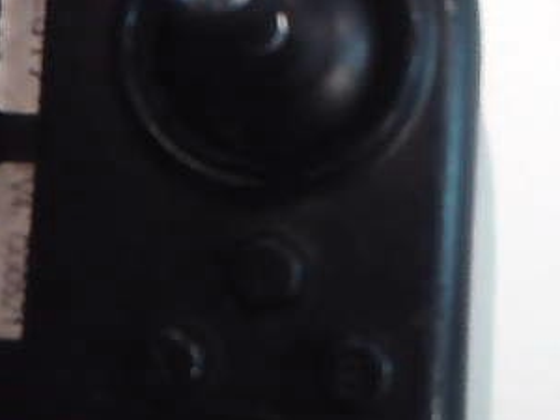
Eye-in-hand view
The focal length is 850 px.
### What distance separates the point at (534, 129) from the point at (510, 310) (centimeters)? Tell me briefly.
2.6cm

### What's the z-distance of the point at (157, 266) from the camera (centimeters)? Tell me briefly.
About 8.6cm from the camera.

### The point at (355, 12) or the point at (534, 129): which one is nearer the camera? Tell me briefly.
Should be the point at (355, 12).

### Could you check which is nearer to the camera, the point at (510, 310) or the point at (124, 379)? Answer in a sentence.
The point at (124, 379) sits closer.

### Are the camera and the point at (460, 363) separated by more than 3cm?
Yes.

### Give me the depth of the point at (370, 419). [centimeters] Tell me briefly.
Close to 8.1cm.

